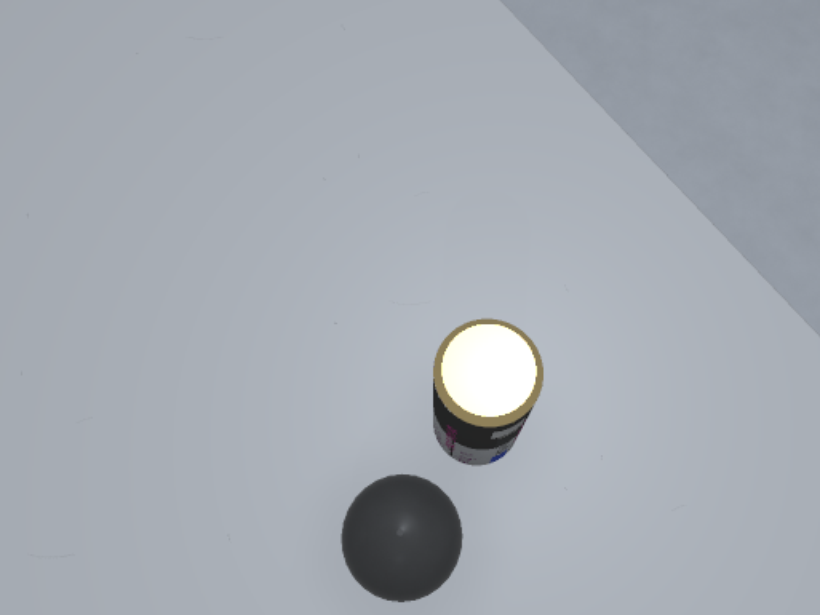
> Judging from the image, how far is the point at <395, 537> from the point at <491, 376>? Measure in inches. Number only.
4.2
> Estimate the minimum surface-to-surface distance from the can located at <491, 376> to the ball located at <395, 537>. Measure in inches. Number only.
0.9
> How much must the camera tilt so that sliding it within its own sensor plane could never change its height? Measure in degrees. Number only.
18
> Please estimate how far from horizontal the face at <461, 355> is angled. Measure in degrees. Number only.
0
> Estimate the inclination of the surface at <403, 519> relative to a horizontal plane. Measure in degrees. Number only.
11
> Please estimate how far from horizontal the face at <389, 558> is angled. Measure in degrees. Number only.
25
